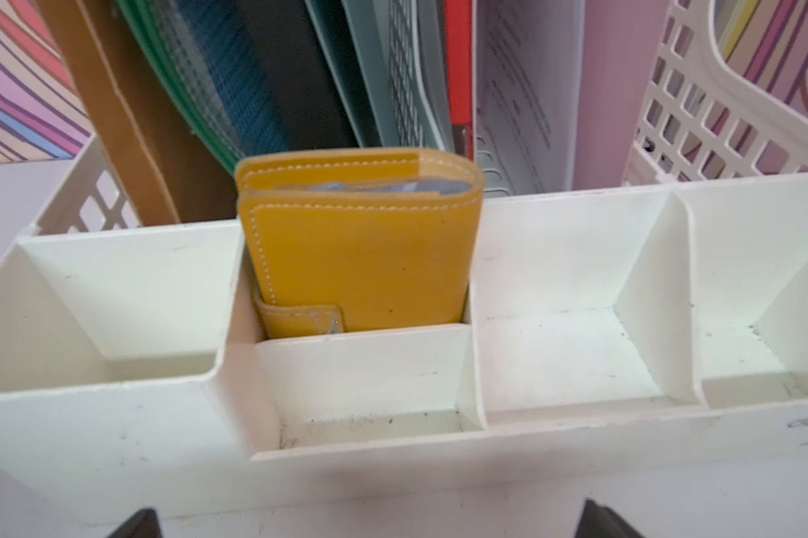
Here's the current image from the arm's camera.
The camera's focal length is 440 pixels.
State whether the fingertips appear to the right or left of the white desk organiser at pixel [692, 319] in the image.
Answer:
left
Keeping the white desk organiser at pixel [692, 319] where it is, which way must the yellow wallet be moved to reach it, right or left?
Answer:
right
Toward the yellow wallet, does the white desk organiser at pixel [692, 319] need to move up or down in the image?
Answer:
up
